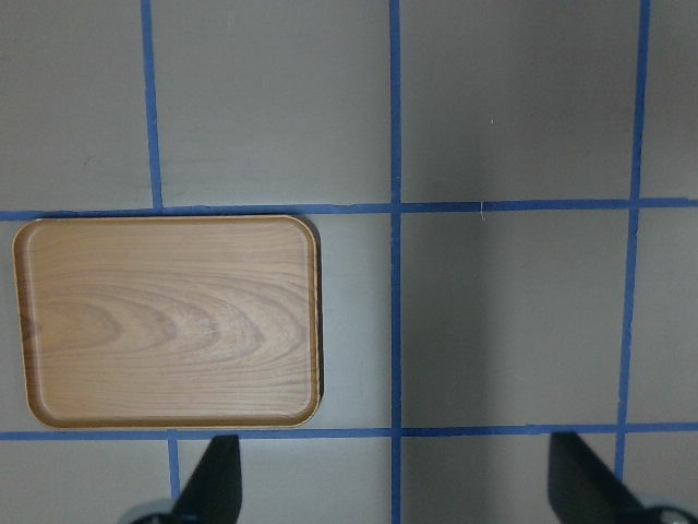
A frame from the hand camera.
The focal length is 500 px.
does the camera sit more than 89 centimetres from the surface at 135,316
True or false? False.
Based on this photo, what's the distance between the tray at pixel 170,323 and the surface at 531,467? Measure in cm. Round it. 42
How far apart, point to point, are the surface at 135,316 and the surface at 459,93? Measure in cm. Round it. 40
